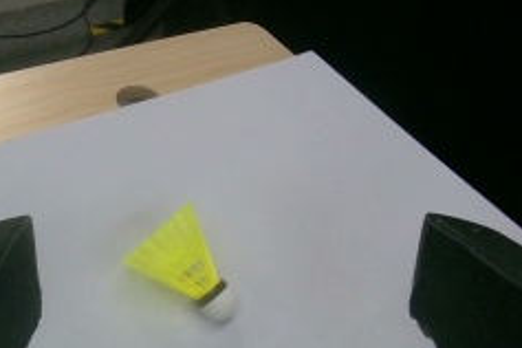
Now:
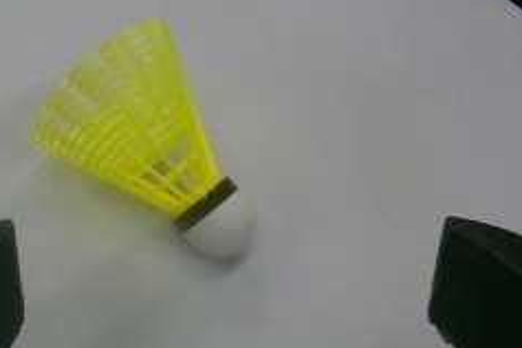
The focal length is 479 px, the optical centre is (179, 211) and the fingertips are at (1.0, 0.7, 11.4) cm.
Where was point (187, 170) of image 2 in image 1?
[202, 276]
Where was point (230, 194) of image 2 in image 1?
[224, 288]
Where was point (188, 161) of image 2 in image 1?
[202, 273]
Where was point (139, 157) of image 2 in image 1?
[176, 269]
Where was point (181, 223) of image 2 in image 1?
[198, 303]
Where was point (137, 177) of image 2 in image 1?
[173, 278]
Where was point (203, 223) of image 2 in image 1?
[210, 303]
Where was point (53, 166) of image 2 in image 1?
[129, 273]
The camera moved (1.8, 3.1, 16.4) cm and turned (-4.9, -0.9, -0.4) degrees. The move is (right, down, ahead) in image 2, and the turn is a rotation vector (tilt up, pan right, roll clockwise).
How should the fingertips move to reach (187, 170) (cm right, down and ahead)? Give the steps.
In image 1: (202, 276)
Lens distortion: small
Without the rotation = (202, 276) rotated by (4.9, 0.9, 0.4) degrees = (209, 235)
Shift in y = 235 - 170 = 65 px
Pixels from centre = 235 - 211 = 24 px
Depth = (focal length · move down - pixels from centre · move ahead) / shift = (479 · 3.1 - 24 · 16.4) / 65 = (1484.9 - 393.6) / 65 = 1091.3 / 65 = 16.8 cm
Right of the camera = (x - centre x) · depth / focal length = (187 - 179) · 16.8 / 479 = 0.3 cm
Down from the camera = (y - centre y) · depth / focal length = (170 - 211) · 16.8 / 479 = -1.4 cm
Offset = (right, down, depth) - fingertips = (0.3, -1.4, 16.8) - (1.0, 0.7, 11.4) = (-0.7, -2.1, 5.4) cm
Between the fingers? no
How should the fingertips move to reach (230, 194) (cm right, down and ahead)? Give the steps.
In image 1: (224, 288)
Lens distortion: small
Without the rotation = (224, 288) rotated by (4.9, 0.9, 0.4) degrees = (231, 247)
Shift in y = 247 - 194 = 53 px
Pixels from centre = 247 - 211 = 36 px
Depth = (focal length · move down - pixels from centre · move ahead) / shift = (479 · 3.1 - 36 · 16.4) / 53 = (1484.9 - 590.4) / 53 = 894.5 / 53 = 16.9 cm
Right of the camera = (x - centre x) · depth / focal length = (230 - 179) · 16.9 / 479 = 1.8 cm
Down from the camera = (y - centre y) · depth / focal length = (194 - 211) · 16.9 / 479 = -0.6 cm
Offset = (right, down, depth) - fingertips = (1.8, -0.6, 16.9) - (1.0, 0.7, 11.4) = (0.8, -1.3, 5.5) cm
Between the fingers? no
